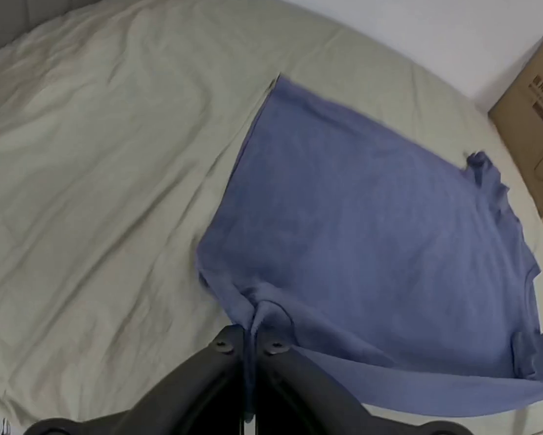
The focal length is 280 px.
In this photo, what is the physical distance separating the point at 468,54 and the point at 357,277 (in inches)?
44.21

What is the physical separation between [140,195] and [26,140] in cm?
17.7

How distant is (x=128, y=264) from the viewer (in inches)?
8.71

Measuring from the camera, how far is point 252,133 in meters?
0.35

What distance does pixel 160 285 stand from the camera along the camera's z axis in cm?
22.2

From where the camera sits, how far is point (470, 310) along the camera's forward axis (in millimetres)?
314

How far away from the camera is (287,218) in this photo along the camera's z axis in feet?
0.97

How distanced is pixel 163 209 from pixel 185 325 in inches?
4.48

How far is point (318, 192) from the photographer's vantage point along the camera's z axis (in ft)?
1.08

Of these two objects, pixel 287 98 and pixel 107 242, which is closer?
pixel 107 242

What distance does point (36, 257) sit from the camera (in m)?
0.19

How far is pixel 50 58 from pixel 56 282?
396 mm

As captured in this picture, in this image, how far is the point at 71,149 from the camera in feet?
0.84

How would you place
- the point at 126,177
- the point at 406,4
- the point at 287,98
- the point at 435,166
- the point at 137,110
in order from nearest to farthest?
the point at 126,177 → the point at 137,110 → the point at 287,98 → the point at 435,166 → the point at 406,4

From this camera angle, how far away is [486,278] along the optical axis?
35.6 centimetres

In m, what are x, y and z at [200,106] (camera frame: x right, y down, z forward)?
(-0.094, -0.151, 0.349)

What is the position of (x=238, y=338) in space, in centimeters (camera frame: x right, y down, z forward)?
(-1.2, 4.5, 9.6)

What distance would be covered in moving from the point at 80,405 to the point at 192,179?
0.24 m

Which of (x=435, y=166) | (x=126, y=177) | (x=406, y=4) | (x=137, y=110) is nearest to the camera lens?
(x=126, y=177)

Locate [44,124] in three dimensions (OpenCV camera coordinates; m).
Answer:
(-0.283, -0.115, 0.256)

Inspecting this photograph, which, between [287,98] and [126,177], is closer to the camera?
[126,177]

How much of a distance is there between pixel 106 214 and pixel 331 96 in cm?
41.6
